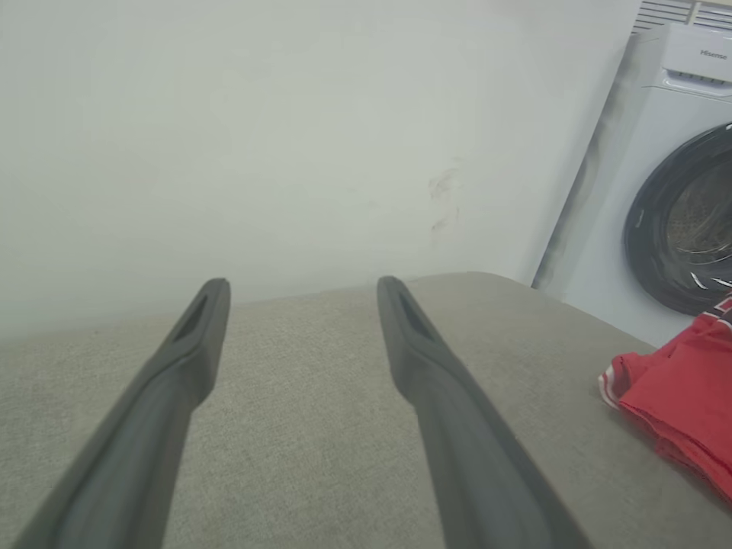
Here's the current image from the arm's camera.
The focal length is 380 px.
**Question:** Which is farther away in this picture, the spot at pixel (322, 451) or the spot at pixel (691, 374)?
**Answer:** The spot at pixel (691, 374).

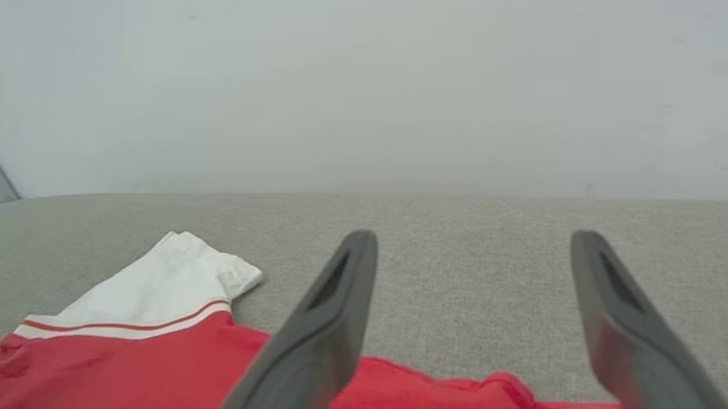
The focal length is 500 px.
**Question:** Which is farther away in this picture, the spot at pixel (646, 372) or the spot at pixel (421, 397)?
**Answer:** The spot at pixel (421, 397).

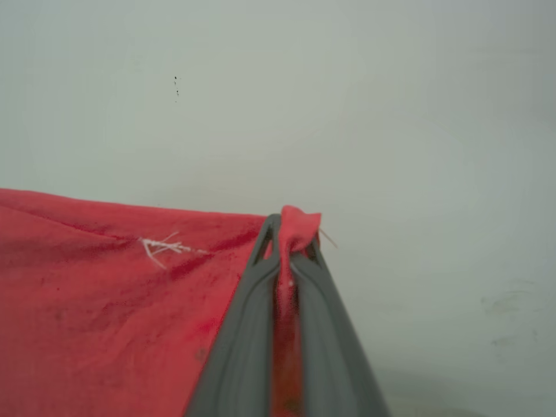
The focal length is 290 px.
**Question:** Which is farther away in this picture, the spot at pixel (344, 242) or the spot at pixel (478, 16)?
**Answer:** The spot at pixel (344, 242).

